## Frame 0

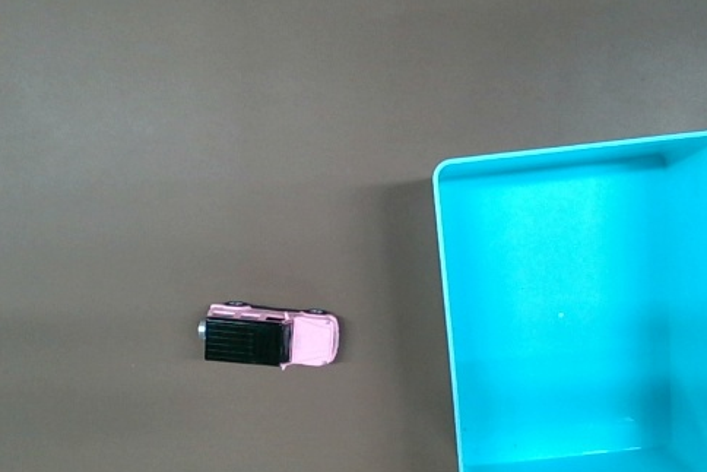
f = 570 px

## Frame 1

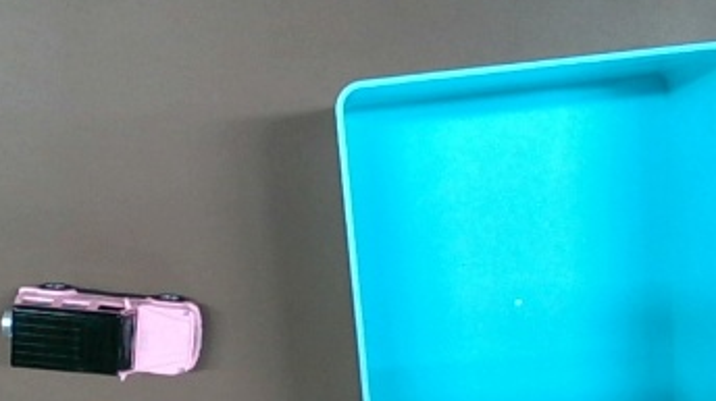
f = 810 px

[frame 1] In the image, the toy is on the left.
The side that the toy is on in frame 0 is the left.
